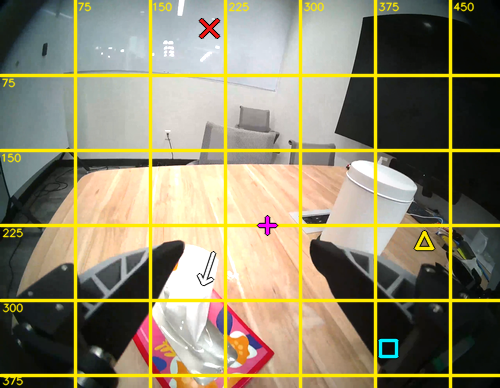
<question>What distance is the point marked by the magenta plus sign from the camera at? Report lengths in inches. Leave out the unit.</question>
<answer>24.4</answer>
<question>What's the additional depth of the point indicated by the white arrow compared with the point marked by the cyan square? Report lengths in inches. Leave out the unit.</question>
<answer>6.9</answer>
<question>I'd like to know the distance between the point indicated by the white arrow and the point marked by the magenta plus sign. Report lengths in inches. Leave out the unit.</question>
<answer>16.2</answer>
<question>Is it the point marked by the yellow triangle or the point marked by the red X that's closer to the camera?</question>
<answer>point marked by the yellow triangle</answer>
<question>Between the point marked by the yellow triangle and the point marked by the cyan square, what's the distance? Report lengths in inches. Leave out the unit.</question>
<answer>36.9</answer>
